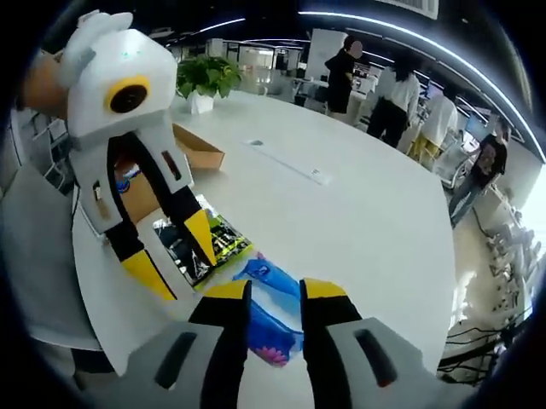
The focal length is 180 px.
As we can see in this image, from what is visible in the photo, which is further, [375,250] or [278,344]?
[375,250]

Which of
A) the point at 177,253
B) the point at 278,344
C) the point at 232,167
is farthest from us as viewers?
the point at 232,167

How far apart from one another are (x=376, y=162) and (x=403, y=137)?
2236 millimetres

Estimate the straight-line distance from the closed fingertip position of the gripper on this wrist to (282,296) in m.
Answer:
0.068

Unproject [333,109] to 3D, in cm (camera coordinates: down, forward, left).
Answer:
(-101.2, 170.9, -65.0)

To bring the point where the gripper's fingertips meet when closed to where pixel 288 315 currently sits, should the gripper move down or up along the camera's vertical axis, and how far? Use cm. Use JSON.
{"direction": "down", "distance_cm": 6.3}

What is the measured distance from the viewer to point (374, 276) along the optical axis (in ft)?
0.849

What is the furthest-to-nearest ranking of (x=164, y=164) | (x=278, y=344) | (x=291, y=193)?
1. (x=291, y=193)
2. (x=278, y=344)
3. (x=164, y=164)

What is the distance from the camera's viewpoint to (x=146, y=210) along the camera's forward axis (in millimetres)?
288

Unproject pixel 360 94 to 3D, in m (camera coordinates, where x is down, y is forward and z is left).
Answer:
(-2.061, 2.697, -1.657)

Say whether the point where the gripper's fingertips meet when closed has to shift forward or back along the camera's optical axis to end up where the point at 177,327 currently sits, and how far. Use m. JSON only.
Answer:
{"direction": "back", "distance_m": 0.078}

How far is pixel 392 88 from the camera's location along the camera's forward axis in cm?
122.9

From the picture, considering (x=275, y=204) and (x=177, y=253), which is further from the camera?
(x=275, y=204)

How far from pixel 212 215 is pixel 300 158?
304mm

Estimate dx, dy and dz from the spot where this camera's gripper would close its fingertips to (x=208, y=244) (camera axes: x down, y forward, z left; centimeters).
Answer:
(-2.0, 0.8, 6.4)

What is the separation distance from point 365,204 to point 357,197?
2.8 centimetres

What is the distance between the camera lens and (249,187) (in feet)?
1.282

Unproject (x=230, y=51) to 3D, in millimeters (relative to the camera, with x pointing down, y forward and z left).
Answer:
(-5288, 4538, 1508)

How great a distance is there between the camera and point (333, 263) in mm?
275

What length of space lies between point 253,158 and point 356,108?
309.4cm

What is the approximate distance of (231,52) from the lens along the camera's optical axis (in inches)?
179.52

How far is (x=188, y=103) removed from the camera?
70.5cm

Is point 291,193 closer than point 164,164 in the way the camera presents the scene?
No

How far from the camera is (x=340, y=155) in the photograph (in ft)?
1.837

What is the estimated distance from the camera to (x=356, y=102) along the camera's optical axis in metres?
2.588

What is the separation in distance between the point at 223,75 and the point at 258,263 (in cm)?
75.9

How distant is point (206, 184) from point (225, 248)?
0.173m
